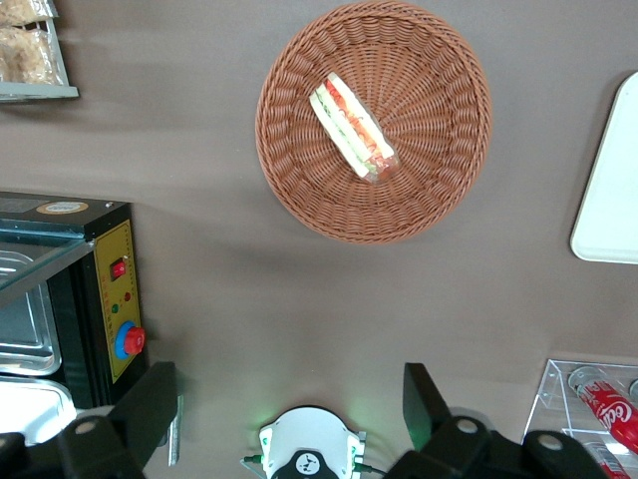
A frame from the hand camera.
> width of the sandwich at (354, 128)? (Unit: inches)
2.1 in
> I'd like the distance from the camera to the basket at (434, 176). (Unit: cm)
53.9 cm
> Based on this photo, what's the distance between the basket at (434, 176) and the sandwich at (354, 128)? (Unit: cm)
15.1 cm
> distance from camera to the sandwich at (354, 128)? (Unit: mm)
455 mm
